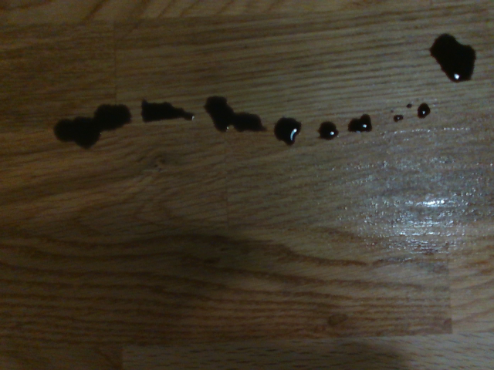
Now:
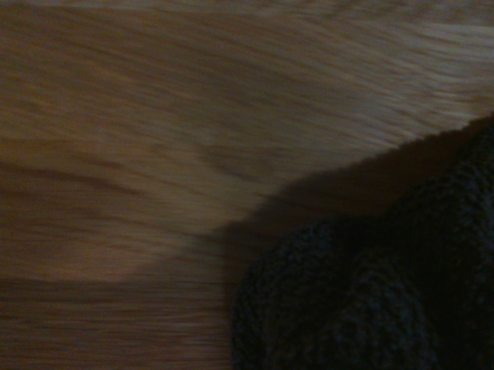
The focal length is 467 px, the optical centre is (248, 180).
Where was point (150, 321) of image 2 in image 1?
out of view
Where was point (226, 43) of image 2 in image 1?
out of view
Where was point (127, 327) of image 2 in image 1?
out of view
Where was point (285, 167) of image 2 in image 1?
out of view
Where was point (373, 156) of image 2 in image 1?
out of view
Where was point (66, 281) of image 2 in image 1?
out of view
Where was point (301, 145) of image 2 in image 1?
out of view
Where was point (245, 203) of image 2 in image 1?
out of view
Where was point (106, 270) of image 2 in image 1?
out of view
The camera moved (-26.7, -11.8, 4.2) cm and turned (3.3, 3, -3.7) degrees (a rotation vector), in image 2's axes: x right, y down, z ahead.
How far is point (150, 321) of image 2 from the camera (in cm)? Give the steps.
In image 1: out of view, so can't triangulate
Depth ≈ 15.2 cm
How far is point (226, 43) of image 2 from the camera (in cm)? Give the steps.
In image 1: out of view, so can't triangulate
Depth ≈ 16.1 cm
